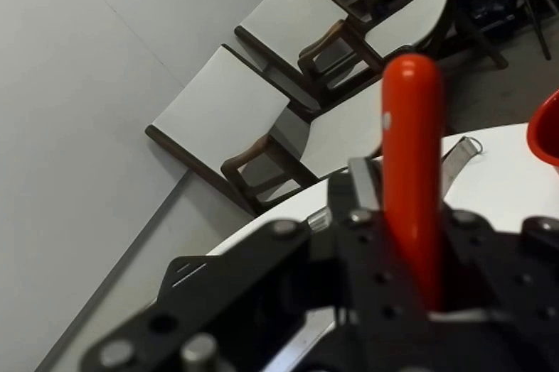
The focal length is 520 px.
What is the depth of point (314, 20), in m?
2.251
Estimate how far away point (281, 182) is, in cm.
141.6
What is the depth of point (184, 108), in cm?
171.1
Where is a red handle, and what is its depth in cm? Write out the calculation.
Location: (413, 89)
Edge pixels: (383, 181), (439, 182)
Apparent span = √((439 - 383)² + (182 - 181)²) = 56 px
True span ≈ 1.2 cm
Depth = focal length × true span / apparent span = 520 × 1.2 / 56 = 11.1 cm
